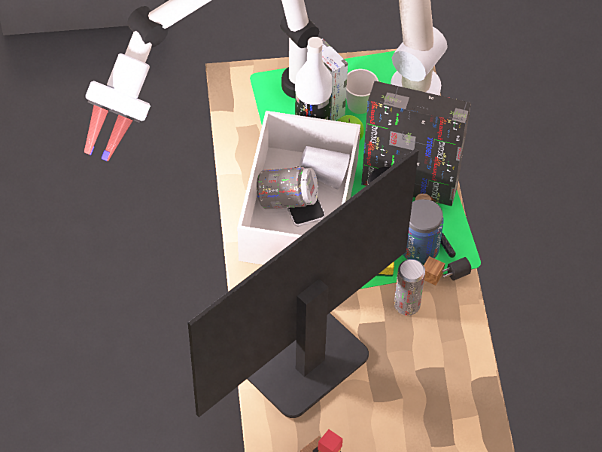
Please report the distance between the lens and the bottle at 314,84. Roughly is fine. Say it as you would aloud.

Eleven feet.

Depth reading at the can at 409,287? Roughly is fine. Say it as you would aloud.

Ten feet.

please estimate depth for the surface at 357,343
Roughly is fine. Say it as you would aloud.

Ten feet.

